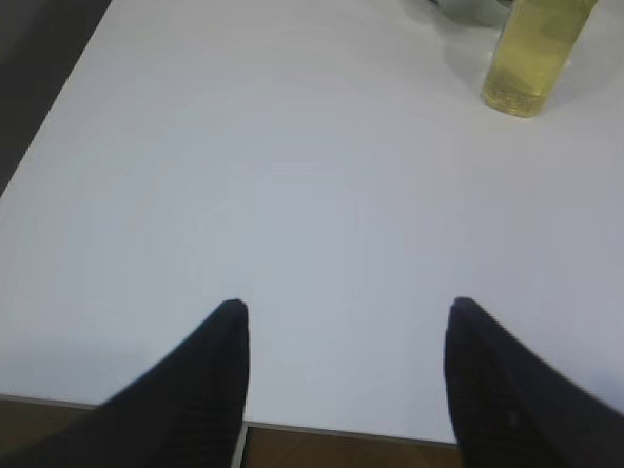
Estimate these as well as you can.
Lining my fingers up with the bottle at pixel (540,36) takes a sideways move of 16.6 cm to the right.
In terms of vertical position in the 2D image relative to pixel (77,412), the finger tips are further up.
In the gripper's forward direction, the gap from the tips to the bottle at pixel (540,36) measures 35.9 cm.
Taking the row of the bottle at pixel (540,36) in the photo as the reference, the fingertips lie below it.
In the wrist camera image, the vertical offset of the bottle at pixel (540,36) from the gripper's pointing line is 4.2 cm up.
